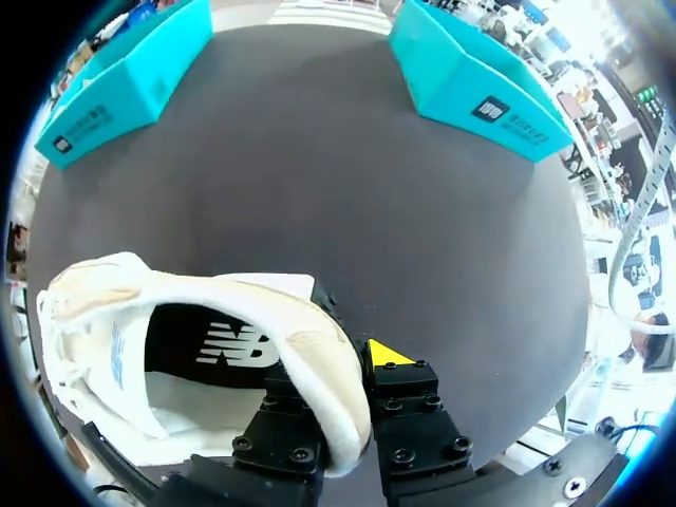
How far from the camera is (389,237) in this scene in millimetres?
243

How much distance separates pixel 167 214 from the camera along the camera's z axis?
0.604 ft

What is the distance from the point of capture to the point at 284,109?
0.235 metres

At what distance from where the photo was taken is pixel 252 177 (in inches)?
8.47

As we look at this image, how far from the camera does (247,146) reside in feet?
0.714

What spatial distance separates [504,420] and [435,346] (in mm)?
269

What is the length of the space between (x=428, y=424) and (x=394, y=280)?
185 mm

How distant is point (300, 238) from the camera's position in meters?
0.220

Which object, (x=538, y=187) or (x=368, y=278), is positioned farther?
(x=538, y=187)

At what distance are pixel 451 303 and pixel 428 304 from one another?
35 millimetres

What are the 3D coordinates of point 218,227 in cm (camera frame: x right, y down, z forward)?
(-14.0, -3.3, 20.0)

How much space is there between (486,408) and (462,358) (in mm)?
129

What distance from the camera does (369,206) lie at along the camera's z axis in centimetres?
24.2

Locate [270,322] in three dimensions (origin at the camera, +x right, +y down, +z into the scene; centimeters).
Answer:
(-2.7, 2.1, 6.8)

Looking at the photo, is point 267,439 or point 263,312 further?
point 263,312

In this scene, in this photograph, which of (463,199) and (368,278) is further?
(463,199)

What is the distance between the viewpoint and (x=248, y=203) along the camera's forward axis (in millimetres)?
211

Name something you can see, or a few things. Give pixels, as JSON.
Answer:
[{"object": "shoe", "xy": [189, 327]}]
